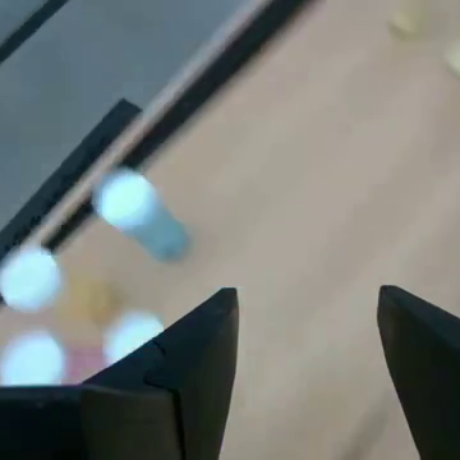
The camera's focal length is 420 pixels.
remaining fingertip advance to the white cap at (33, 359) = 4 centimetres.
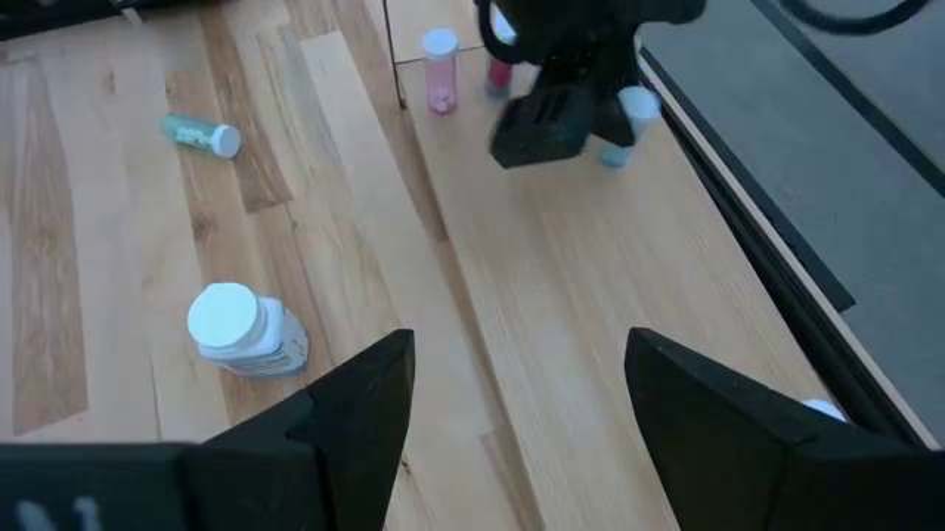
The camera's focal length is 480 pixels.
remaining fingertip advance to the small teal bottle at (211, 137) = 32 centimetres.
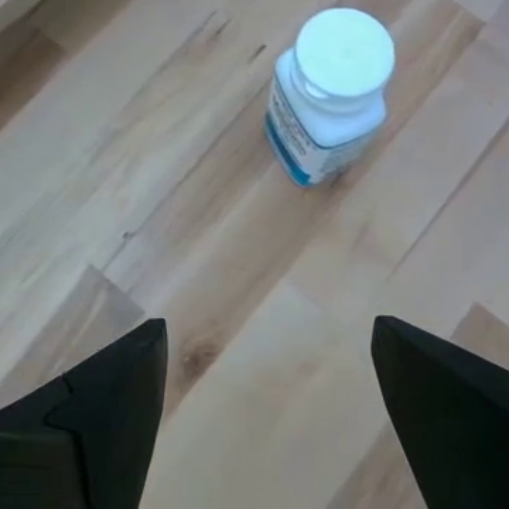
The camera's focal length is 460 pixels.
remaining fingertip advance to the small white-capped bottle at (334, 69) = 9 centimetres.
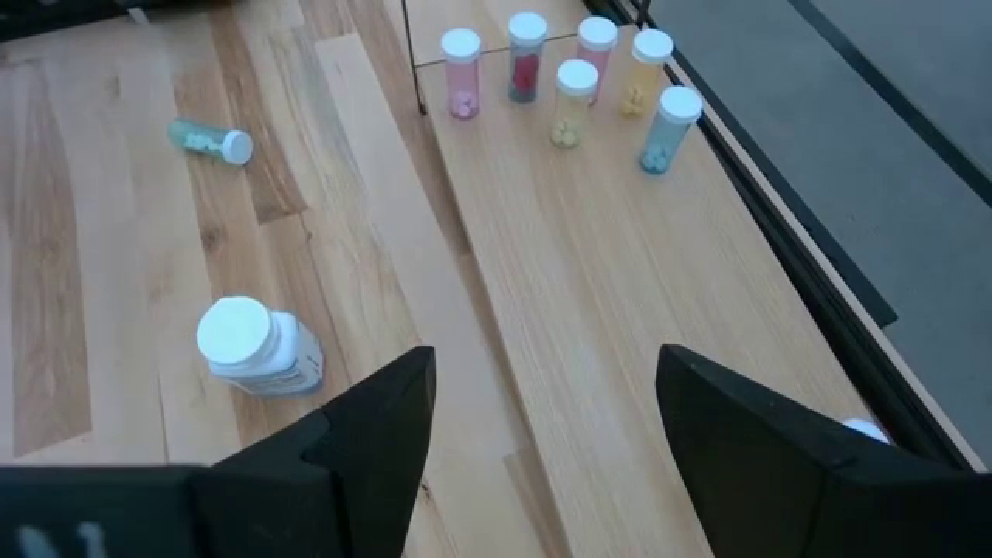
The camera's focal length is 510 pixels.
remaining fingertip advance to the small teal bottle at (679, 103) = 24 centimetres.
